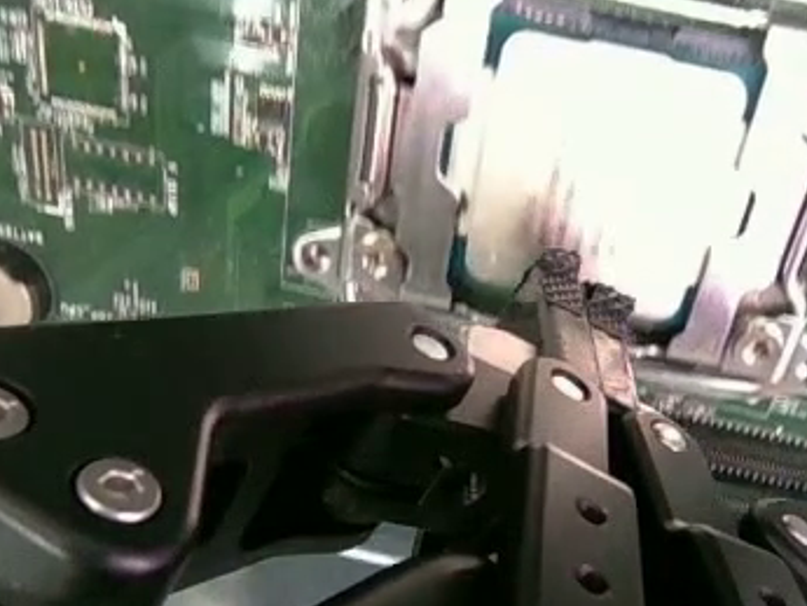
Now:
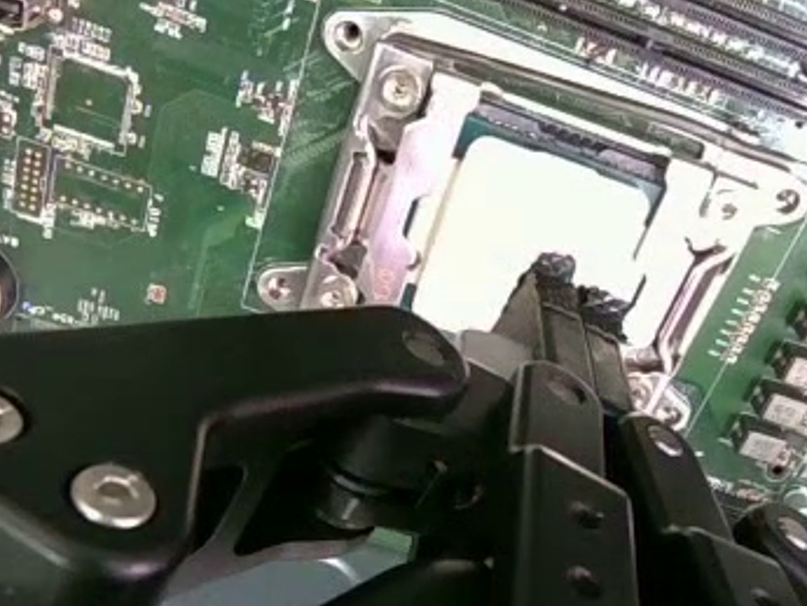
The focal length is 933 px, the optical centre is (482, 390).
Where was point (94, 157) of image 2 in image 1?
[99, 131]
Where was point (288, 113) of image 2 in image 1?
[294, 45]
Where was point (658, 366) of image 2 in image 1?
[787, 308]
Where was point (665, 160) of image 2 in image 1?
[762, 33]
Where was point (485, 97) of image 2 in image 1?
out of view
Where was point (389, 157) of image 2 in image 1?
[410, 80]
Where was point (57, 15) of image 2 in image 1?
out of view
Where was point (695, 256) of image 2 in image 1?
out of view
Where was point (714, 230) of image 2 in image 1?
out of view
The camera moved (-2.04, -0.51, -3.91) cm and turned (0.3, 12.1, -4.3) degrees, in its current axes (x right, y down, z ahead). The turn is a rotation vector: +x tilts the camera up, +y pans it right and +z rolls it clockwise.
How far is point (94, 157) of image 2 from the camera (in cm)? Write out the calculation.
Match in image 1: (99, 131)
Lens distortion: small
Corrected for the turn = (99, 131) rotated by (-0.3, -12.1, 4.3) degrees = (-132, 67)
Shift in x = -132 - 94 = -226 px
Pixels from centre = -132 - 482 = -614 px
Depth = (focal length * move right - pixels from centre * move ahead) / shift = (933 * (-2.04) - (-614) * (-3.91)) / (-226) = (-1903.32 - 2400.74) / (-226) = -4304.06 / (-226) = 19.0 cm
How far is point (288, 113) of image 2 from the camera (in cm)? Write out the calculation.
Match in image 1: (294, 45)
Lens distortion: small
Corrected for the turn = (294, 45) rotated by (-0.3, -12.1, 4.3) degrees = (106, 7)
Shift in x = 106 - 288 = -182 px
Pixels from centre = 106 - 482 = -376 px
Depth = (focal length * move right - pixels from centre * move ahead) / shift = (933 * (-2.04) - (-376) * (-3.91)) / (-182) = (-1903.32 - 1470.16) / (-182) = -3373.48 / (-182) = 18.5 cm
